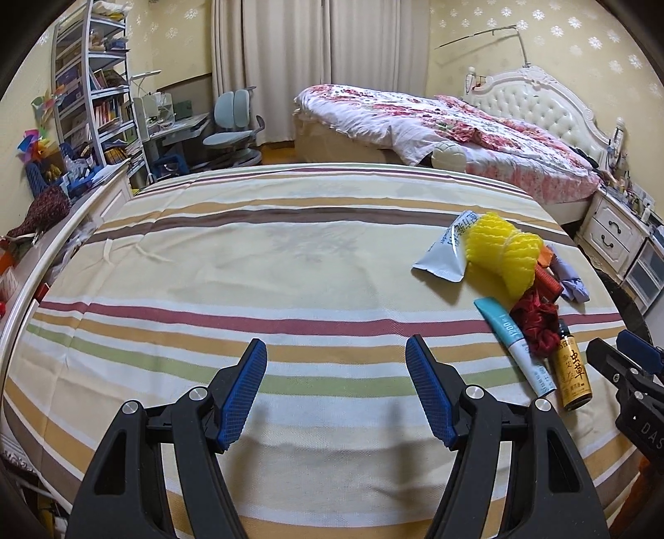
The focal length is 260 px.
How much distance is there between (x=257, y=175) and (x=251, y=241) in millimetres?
185

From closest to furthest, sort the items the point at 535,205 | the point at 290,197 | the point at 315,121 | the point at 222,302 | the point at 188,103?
1. the point at 222,302
2. the point at 290,197
3. the point at 535,205
4. the point at 315,121
5. the point at 188,103

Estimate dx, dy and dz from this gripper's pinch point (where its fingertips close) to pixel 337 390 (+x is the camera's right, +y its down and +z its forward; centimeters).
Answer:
(0.1, 2.7, 0.0)

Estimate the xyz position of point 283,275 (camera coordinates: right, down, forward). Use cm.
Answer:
(-4.0, -0.2, 19.6)

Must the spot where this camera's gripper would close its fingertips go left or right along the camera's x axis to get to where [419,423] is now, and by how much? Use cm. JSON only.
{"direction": "right", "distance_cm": 4.5}

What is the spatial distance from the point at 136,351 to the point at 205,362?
0.210ft

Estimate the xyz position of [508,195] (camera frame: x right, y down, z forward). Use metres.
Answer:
(0.287, -0.139, 0.335)

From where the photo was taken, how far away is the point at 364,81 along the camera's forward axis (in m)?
2.193

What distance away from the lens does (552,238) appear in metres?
0.250

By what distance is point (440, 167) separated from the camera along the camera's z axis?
54.2 cm

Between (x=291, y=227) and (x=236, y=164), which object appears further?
(x=236, y=164)

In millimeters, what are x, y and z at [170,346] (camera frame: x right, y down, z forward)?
(-114, 47, 145)

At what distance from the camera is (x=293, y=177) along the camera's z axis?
345 mm

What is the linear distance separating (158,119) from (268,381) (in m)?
2.367

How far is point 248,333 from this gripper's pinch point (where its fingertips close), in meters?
0.063

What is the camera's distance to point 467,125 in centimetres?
59.0

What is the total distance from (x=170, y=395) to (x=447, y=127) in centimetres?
86.2

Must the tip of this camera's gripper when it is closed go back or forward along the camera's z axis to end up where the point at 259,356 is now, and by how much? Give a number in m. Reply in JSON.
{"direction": "back", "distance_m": 0.022}

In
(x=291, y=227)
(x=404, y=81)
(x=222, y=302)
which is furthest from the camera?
(x=404, y=81)

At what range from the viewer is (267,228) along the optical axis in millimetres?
245

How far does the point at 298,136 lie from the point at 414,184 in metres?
1.943

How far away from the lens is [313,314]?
6.67 inches

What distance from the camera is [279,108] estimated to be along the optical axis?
7.140ft

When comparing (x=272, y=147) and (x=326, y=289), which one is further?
(x=272, y=147)

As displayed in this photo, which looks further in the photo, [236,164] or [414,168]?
[236,164]

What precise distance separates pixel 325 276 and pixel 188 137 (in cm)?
198.9

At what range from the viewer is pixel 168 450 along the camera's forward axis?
0.095m
